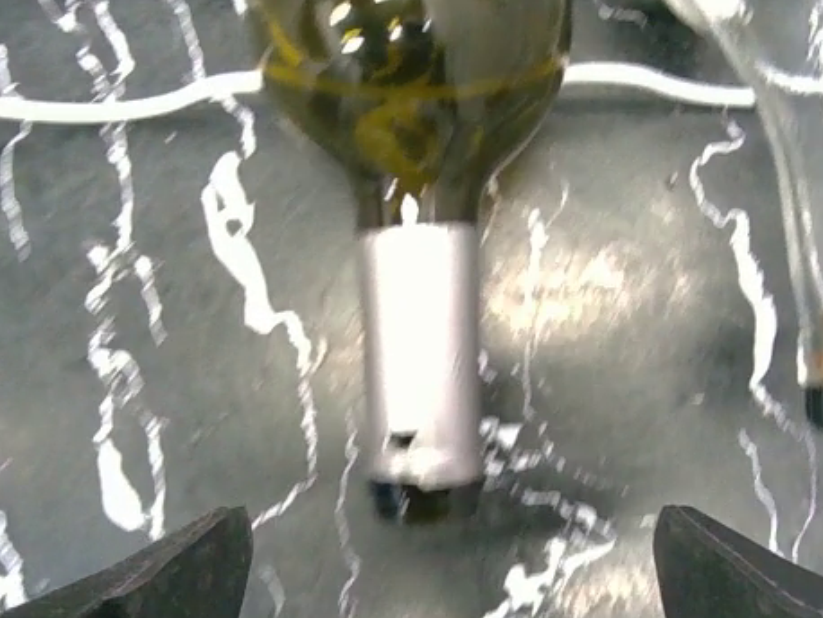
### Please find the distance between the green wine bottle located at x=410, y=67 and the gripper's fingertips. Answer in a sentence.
From the fingertips, the distance to the green wine bottle located at x=410, y=67 comes to 94 mm.

